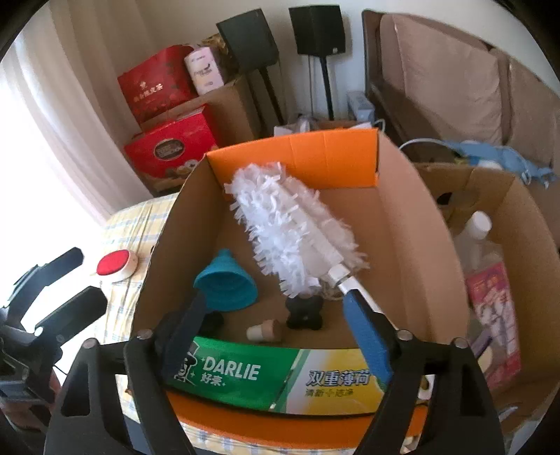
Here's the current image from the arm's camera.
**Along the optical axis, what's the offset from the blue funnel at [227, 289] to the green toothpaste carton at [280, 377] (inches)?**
-3.9

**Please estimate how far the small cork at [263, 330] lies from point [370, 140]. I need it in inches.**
9.9

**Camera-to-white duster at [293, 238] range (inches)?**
7.8

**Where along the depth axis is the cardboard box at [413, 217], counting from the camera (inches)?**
7.2

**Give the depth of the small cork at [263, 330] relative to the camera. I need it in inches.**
7.6

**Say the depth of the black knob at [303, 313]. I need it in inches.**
7.6

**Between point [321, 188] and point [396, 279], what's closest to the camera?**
point [396, 279]

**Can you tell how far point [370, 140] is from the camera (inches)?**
9.2

